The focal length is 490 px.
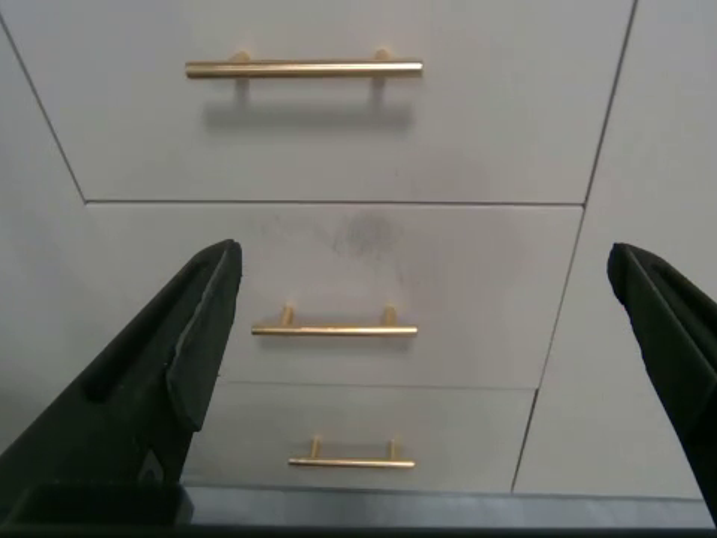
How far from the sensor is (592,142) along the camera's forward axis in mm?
364

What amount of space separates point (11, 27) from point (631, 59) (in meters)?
0.417

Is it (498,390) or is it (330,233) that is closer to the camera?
(330,233)

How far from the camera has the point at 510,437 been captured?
2.068ft

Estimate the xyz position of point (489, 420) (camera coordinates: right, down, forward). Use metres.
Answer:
(0.164, 0.192, 0.607)

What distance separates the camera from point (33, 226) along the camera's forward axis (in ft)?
1.460

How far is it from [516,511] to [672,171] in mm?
569

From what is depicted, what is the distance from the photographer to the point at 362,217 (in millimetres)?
418

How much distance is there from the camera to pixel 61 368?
58.5 cm

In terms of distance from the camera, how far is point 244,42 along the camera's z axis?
334 millimetres

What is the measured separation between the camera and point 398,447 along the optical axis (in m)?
0.654

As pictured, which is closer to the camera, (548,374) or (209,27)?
(209,27)

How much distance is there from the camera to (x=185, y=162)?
0.392 meters

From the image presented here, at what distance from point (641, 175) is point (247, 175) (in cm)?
31.7

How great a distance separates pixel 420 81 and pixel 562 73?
10.0 centimetres

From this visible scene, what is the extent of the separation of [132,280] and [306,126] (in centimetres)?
23.9

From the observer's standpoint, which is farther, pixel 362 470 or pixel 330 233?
pixel 362 470

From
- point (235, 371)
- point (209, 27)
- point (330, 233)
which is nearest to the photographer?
point (209, 27)

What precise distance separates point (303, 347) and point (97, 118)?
0.284 m

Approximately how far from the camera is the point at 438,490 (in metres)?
0.745

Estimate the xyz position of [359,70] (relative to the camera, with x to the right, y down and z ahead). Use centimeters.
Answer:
(0.1, -13.0, 32.2)

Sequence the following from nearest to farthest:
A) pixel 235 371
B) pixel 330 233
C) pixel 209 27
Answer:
pixel 209 27
pixel 330 233
pixel 235 371

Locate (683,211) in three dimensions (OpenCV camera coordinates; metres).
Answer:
(0.276, -0.049, 0.397)
